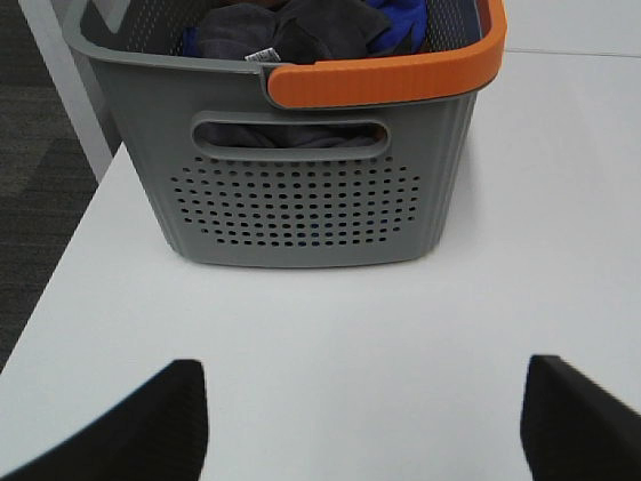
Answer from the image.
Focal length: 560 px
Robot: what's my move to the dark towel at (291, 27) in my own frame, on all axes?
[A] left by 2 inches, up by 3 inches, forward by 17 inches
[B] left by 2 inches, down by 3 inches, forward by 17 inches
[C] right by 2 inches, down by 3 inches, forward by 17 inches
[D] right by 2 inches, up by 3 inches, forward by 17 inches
[A] left by 2 inches, up by 3 inches, forward by 17 inches
